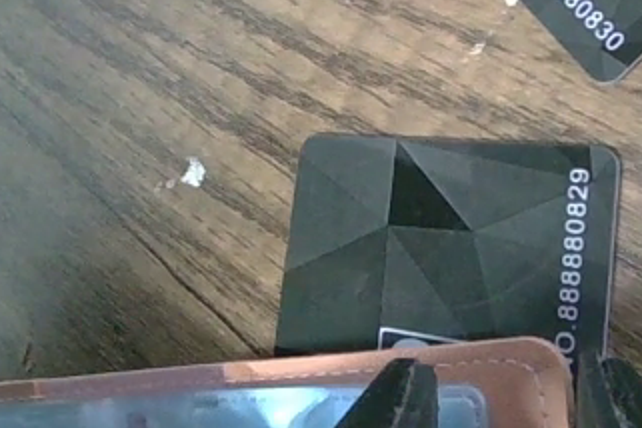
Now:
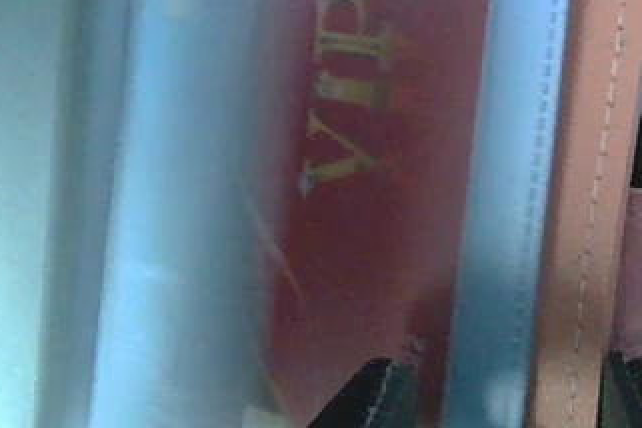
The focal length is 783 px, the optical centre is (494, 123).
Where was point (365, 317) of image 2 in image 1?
out of view
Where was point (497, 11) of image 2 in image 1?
out of view
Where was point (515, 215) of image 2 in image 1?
out of view
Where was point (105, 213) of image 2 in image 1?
out of view
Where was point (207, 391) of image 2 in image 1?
out of view
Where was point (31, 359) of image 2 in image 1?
out of view
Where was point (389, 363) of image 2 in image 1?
on the gripper
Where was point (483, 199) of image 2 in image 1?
out of view
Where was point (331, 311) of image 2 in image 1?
out of view
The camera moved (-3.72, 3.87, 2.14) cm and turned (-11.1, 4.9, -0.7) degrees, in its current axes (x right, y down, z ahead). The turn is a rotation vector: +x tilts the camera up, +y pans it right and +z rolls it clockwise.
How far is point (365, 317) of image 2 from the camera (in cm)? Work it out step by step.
Match in image 1: out of view, so can't triangulate
Depth ≈ 9.9 cm
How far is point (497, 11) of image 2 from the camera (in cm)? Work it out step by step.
Match in image 1: out of view, so can't triangulate
Depth ≈ 9.2 cm
